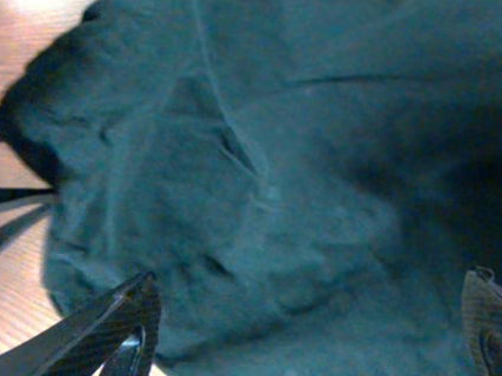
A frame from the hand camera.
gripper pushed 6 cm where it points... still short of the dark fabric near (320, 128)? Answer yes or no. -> Yes
